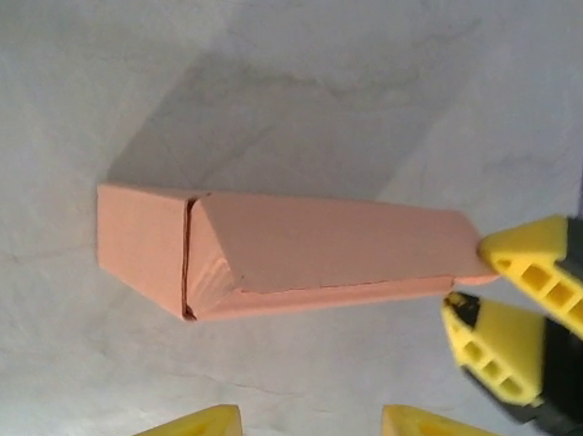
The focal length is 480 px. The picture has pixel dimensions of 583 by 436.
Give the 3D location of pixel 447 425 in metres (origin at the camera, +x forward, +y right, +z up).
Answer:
(0.077, 0.026, -0.034)

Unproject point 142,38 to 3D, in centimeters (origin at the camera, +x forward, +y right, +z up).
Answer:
(24.5, -7.3, 8.8)

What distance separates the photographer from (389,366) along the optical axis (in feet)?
1.235

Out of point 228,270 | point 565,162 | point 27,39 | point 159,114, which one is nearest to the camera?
point 228,270

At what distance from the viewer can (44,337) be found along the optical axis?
8.91 inches

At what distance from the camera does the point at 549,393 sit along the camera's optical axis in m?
0.218

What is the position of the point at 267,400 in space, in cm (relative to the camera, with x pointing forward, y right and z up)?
(30.7, -1.6, -11.9)

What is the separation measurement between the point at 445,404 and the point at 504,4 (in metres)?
0.364

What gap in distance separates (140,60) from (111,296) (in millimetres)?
118

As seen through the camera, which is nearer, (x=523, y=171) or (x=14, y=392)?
(x=14, y=392)

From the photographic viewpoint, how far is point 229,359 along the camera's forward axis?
28.7cm

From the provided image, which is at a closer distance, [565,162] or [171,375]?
[171,375]

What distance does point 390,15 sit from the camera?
1.136ft

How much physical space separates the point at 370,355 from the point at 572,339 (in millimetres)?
151

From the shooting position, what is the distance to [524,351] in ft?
0.764

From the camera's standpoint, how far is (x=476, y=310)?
246 mm

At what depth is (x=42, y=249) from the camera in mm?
224

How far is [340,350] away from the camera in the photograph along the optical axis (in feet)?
1.123

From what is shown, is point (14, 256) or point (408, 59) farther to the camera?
point (408, 59)

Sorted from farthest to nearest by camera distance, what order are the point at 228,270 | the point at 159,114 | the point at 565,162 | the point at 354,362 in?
1. the point at 565,162
2. the point at 354,362
3. the point at 159,114
4. the point at 228,270

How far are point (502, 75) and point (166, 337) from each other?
0.368 meters

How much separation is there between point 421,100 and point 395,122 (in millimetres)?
34

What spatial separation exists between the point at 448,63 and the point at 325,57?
0.130 metres
